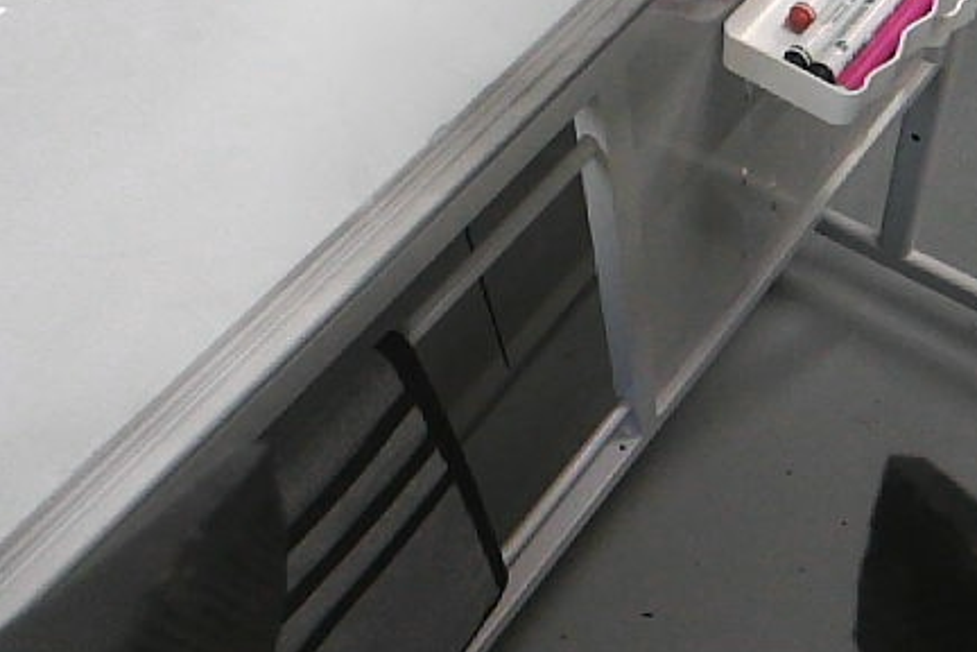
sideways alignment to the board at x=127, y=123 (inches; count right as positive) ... -4.9
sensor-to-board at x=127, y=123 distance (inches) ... 12.5
